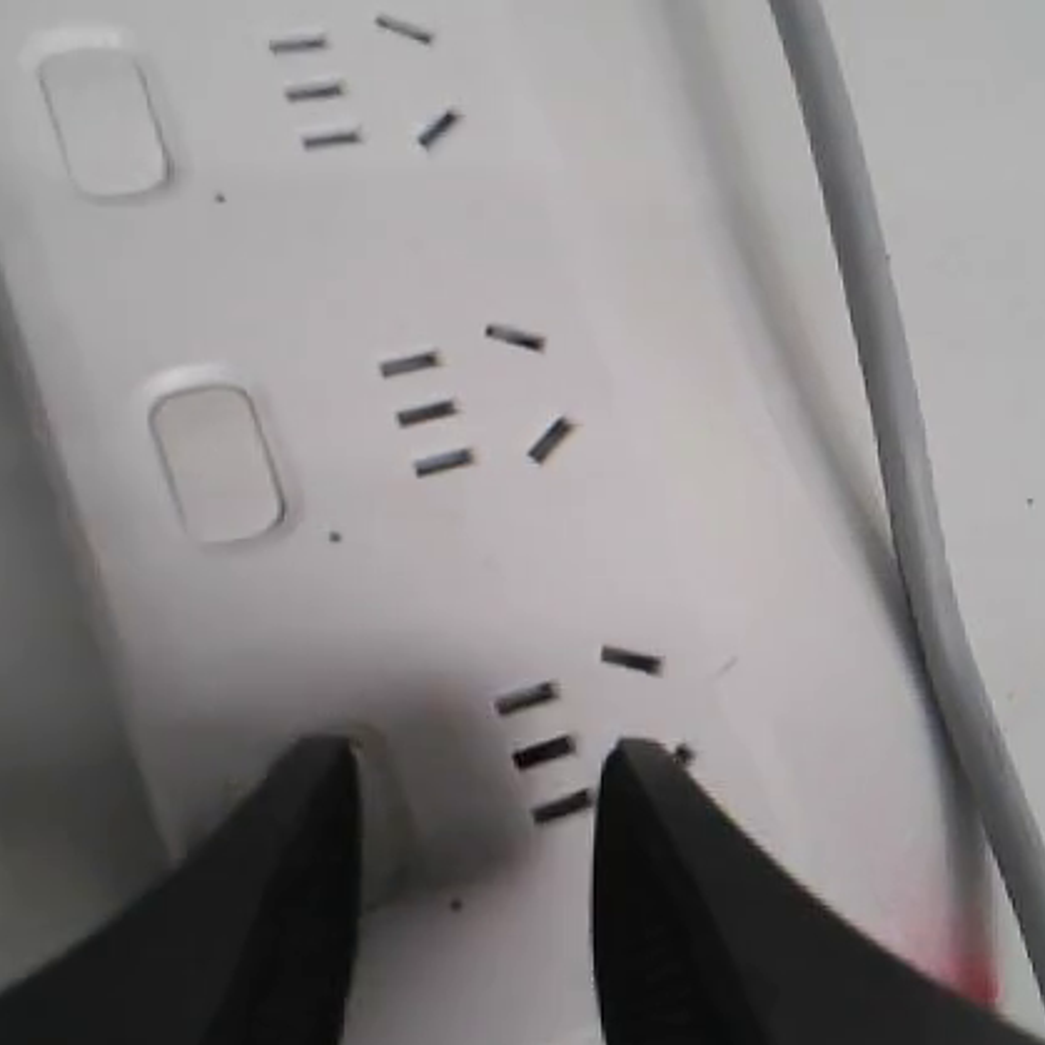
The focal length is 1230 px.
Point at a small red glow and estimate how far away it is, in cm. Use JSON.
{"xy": [953, 946], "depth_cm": 18.6}
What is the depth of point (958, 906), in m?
0.188
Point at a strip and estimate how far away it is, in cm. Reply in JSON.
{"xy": [420, 577], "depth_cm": 14.2}
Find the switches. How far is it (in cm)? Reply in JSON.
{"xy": [220, 455], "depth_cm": 13.7}
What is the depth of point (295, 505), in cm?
13.9
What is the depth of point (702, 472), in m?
0.188
